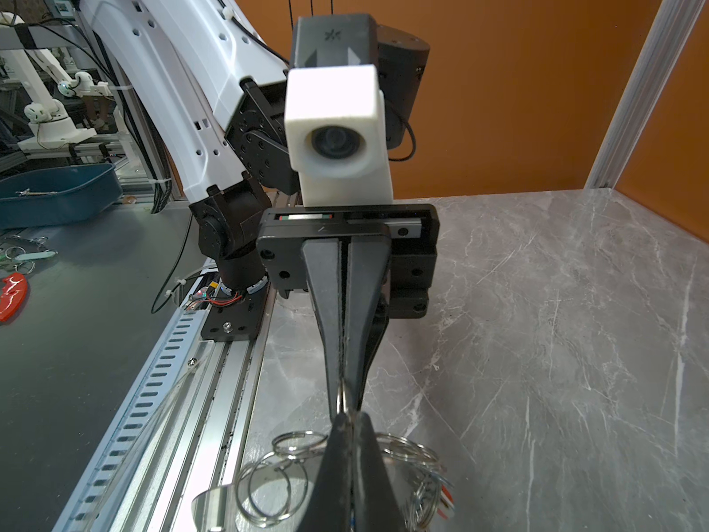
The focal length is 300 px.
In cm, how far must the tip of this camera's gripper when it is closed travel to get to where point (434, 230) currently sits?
10.9

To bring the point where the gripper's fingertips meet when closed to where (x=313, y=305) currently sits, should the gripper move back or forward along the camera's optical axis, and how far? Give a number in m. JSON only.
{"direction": "forward", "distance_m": 0.046}

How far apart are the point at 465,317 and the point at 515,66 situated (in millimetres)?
502

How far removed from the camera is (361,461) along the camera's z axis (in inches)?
2.87

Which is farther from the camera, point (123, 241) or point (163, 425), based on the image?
point (123, 241)

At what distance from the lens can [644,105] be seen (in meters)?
0.61

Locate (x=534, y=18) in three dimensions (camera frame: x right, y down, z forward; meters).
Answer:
(0.332, -0.427, 0.540)

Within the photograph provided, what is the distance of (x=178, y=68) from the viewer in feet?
0.99

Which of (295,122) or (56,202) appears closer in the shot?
(295,122)

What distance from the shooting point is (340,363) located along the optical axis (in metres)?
0.13

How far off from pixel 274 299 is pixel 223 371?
0.11 m

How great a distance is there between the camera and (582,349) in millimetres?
349

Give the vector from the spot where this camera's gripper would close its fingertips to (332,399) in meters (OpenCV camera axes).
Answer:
(-0.007, 0.003, 0.027)

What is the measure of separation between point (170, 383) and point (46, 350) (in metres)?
0.18

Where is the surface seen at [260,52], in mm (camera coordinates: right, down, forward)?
(-79, -169, 247)

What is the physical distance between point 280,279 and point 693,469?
0.37m

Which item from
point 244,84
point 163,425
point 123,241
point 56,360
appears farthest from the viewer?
point 123,241

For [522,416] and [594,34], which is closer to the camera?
[522,416]

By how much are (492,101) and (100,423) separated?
2.563 feet

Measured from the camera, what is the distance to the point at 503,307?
15.82 inches

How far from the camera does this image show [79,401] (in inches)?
12.36

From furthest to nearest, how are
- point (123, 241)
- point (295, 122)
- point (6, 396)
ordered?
1. point (123, 241)
2. point (6, 396)
3. point (295, 122)

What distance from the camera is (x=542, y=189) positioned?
740 millimetres

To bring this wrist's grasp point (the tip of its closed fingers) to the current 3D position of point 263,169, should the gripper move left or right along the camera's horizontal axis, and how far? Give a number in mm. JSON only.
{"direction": "left", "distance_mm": 75}

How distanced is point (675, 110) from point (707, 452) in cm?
60.8

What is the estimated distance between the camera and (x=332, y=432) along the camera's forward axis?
0.08 m

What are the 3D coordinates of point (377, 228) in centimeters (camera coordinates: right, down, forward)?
(1.2, -1.9, 16.0)
